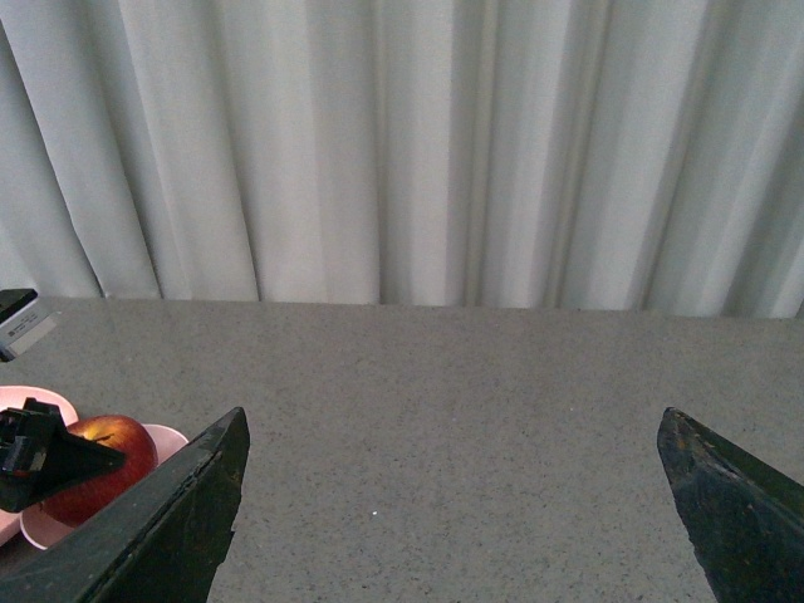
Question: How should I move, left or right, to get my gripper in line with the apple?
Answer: The apple is positioned to the gripper's left.

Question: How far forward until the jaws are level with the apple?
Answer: The forward distance from the fingertips along the tool axis to the apple is 0.197 m.

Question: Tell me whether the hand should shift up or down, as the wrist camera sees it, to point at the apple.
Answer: In the wrist camera image, pointing straight at the apple requires the gripper to move down.

